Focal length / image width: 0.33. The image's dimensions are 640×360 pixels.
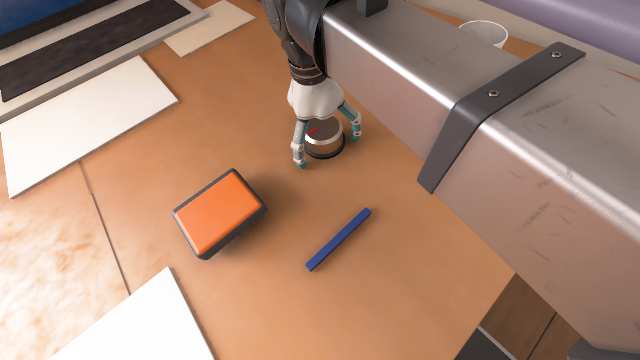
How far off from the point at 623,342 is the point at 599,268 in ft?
0.134

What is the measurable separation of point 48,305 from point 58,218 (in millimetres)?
173

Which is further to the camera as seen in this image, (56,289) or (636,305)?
(56,289)

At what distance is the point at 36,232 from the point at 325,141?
59.2 centimetres

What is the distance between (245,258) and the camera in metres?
0.386

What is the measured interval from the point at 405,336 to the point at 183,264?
1.182ft

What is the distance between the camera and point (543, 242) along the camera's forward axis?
110 mm

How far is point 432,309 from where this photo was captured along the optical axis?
1.059 feet

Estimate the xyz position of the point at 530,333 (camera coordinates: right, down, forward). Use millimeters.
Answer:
(873, 637, 964)

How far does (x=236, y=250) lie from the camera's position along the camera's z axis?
0.394 m

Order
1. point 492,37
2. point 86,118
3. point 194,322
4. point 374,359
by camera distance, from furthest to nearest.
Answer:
1. point 86,118
2. point 492,37
3. point 194,322
4. point 374,359

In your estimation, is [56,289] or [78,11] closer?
[56,289]

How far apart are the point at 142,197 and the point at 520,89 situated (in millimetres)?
584

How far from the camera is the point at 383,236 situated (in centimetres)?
38.0

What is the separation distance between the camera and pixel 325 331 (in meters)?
0.323

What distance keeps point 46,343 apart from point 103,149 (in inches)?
15.31

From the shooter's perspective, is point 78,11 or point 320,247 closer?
point 320,247

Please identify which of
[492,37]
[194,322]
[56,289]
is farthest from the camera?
[492,37]

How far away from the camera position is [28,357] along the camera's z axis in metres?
0.346

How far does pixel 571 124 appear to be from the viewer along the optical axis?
0.100m

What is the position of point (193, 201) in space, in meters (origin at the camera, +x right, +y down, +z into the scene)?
(-0.215, 0.037, 0.395)

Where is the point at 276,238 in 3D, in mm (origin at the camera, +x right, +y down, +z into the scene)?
(-74, 100, 397)

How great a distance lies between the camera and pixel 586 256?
3.80 inches
